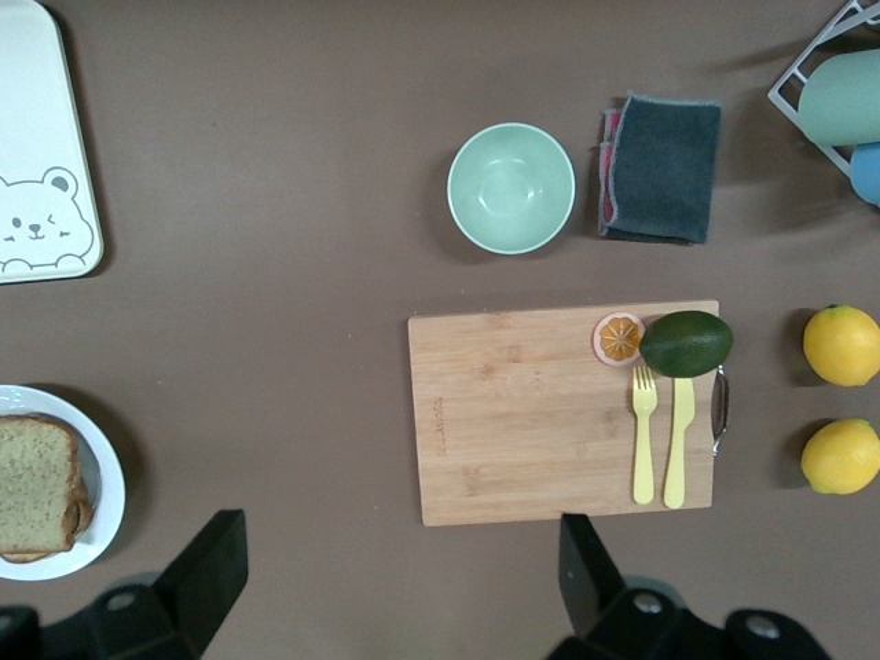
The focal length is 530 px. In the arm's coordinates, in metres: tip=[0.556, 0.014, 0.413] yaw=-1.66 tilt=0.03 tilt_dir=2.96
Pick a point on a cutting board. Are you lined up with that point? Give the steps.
Cutting board: pixel (527, 422)
Spot straight below the gripper: (430, 332)
Error right in the image ≈ 0.103 m
Error up in the image ≈ -0.101 m
Image right, in the arm's axes = (cos(yaw), sin(yaw)) = (cos(-1.66), sin(-1.66)) = (-0.089, -0.996)
Image up, in the arm's axes = (-sin(yaw), cos(yaw)) = (0.996, -0.089)
Move = error right · image right + error up · image up = 0.103 · (-0.089, -0.996) + (-0.101) · (0.996, -0.089) = (-0.110, -0.094) m
New position = tip + move = (0.556, 0.014) + (-0.110, -0.094) = (0.446, -0.080) m
Length of the move = √((-0.110)² + (-0.094)²) = 0.145 m
Lined up (within 0.02 m)? 0.145 ≥ 0.02, so no
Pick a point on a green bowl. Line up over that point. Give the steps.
Green bowl: pixel (512, 175)
Spot straight below the gripper: (430, 332)
Error right in the image ≈ 0.084 m
Error up in the image ≈ 0.159 m
Image right, in the arm's axes = (cos(yaw), sin(yaw)) = (cos(-1.66), sin(-1.66)) = (-0.089, -0.996)
Image up, in the arm's axes = (-sin(yaw), cos(yaw)) = (0.996, -0.089)
Move = error right · image right + error up · image up = 0.084 · (-0.089, -0.996) + 0.159 · (0.996, -0.089) = (0.151, -0.098) m
New position = tip + move = (0.556, 0.014) + (0.151, -0.098) = (0.707, -0.084) m
Length of the move = √(0.151² + (-0.098)²) = 0.180 m
Lined up already (within 0.02 m)? 0.180 ≥ 0.02, so no
